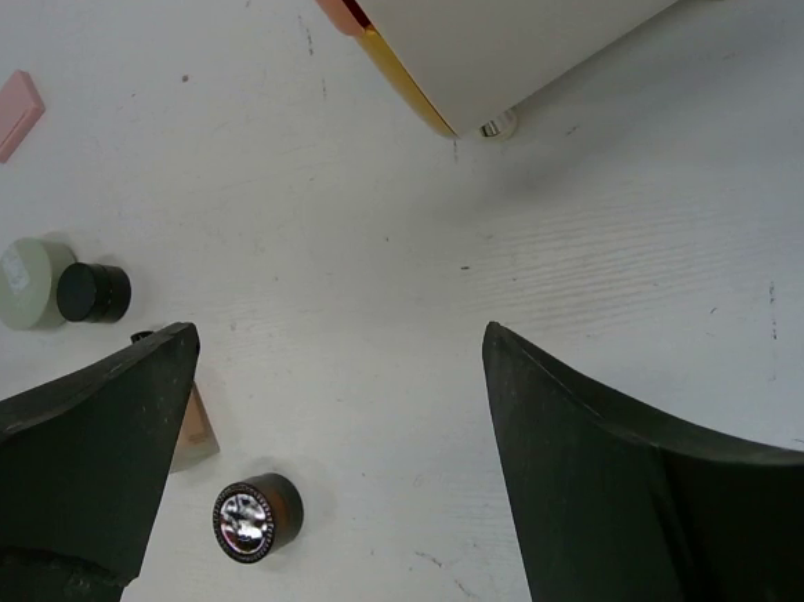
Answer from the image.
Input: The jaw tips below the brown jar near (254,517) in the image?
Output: no
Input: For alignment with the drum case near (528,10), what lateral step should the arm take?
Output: 5.3 centimeters right
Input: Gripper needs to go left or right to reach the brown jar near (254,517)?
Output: left
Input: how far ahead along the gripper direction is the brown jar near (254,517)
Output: 0.8 centimeters
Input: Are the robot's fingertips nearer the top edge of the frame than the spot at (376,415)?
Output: yes
